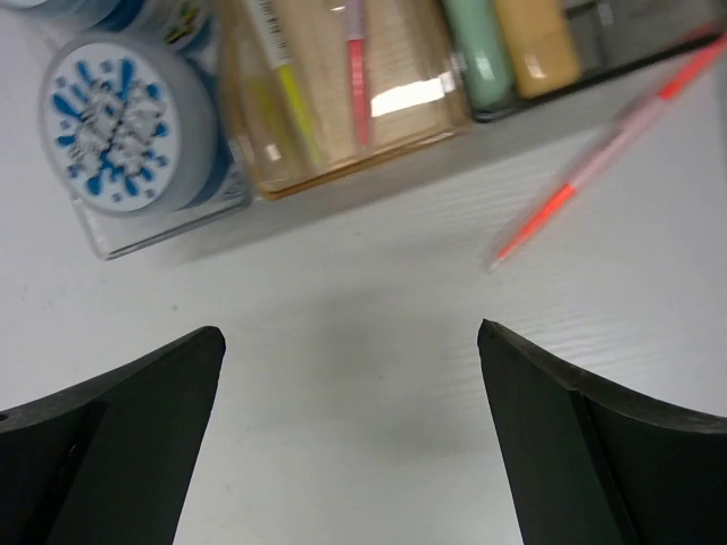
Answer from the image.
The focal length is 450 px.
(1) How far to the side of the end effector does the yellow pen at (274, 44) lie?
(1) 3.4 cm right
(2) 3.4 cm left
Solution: 2
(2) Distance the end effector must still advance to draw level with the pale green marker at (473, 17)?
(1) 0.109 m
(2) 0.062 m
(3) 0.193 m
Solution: 1
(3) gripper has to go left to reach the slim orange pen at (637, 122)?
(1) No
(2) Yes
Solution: 1
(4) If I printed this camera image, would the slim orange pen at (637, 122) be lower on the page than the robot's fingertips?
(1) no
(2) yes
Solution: 1
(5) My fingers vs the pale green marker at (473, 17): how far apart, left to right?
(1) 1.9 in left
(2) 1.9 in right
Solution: 2
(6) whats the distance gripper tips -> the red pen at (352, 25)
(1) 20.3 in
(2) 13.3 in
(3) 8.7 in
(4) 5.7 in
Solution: 4
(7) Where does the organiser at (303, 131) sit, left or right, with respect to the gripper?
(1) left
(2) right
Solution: 1
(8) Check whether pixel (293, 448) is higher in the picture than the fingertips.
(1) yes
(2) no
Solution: 2
